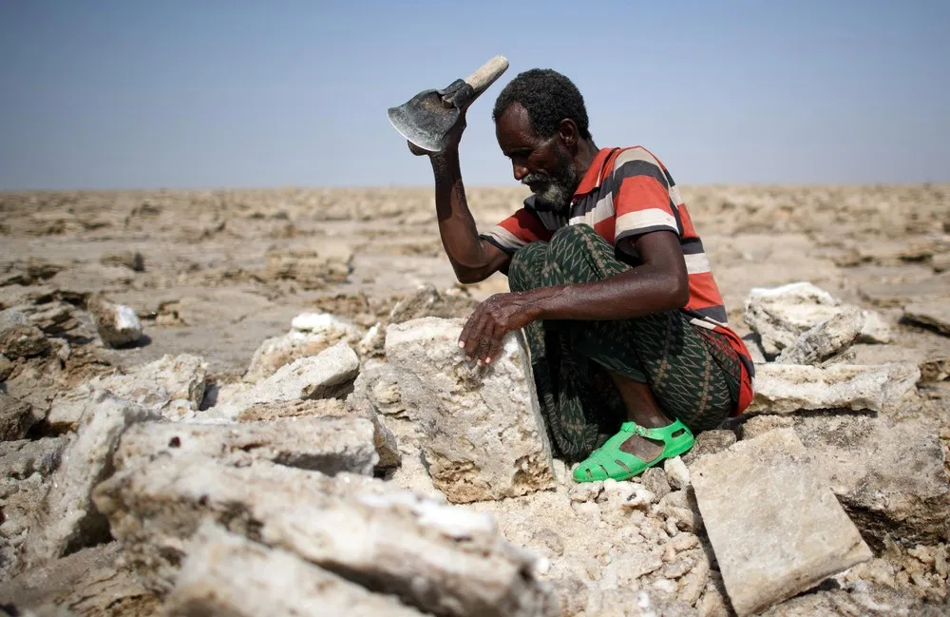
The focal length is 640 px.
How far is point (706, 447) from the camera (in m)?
2.56
